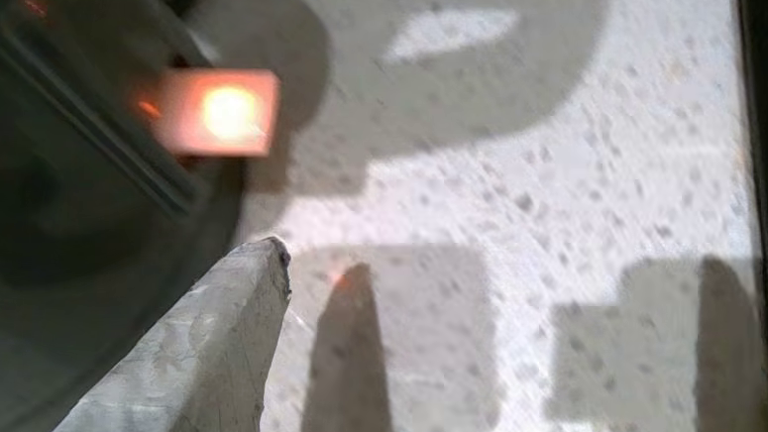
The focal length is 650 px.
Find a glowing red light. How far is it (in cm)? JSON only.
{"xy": [222, 113], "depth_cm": 12.1}
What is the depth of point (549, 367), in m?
0.141
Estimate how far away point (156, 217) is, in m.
0.129
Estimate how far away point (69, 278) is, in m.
0.118
